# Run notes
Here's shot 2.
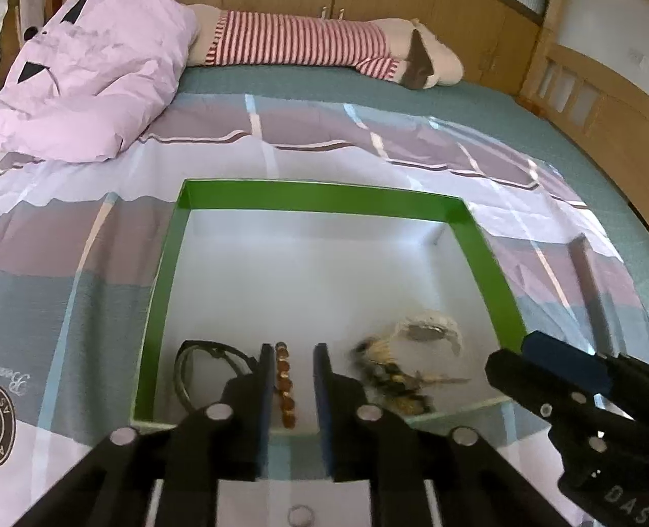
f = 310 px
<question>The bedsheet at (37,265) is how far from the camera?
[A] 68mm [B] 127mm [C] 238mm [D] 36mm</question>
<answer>[C]</answer>
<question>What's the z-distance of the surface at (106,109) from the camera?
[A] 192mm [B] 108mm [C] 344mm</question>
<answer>[C]</answer>
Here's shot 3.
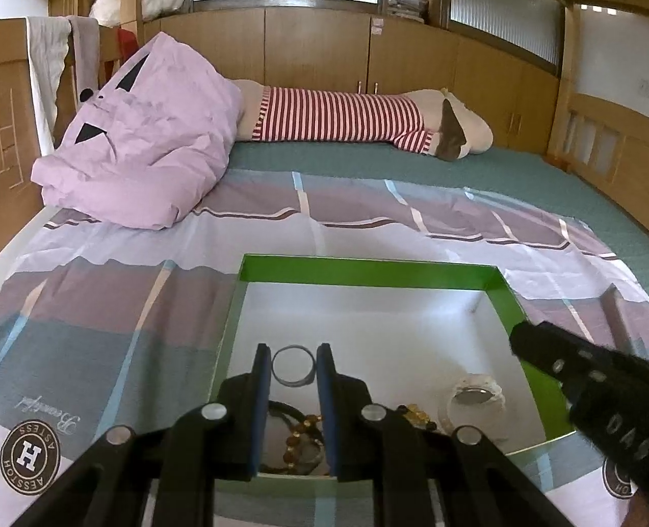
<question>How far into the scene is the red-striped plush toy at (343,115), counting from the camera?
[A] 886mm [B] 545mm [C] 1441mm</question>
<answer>[A]</answer>
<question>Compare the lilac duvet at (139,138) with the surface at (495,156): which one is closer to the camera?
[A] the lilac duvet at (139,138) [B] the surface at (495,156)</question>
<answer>[A]</answer>
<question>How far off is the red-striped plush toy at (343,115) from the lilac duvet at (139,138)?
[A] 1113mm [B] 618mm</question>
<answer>[B]</answer>
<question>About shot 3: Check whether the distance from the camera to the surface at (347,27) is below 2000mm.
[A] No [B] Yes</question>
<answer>[B]</answer>
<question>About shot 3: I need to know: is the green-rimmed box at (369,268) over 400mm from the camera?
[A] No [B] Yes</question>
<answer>[A]</answer>
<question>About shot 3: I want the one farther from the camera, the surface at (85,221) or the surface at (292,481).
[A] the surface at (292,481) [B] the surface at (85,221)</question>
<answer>[B]</answer>
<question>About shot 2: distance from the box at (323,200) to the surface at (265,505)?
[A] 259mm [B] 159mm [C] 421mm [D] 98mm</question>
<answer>[A]</answer>
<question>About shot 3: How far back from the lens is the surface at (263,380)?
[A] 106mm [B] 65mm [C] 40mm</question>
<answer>[A]</answer>
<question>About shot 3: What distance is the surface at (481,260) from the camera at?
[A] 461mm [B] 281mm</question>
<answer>[A]</answer>
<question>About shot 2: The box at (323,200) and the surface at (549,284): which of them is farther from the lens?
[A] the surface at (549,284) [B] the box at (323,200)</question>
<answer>[A]</answer>
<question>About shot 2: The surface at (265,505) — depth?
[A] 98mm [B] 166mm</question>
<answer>[B]</answer>
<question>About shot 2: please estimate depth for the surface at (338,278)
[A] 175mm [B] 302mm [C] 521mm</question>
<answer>[B]</answer>
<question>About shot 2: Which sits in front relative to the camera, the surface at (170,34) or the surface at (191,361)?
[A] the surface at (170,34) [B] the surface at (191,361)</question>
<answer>[B]</answer>
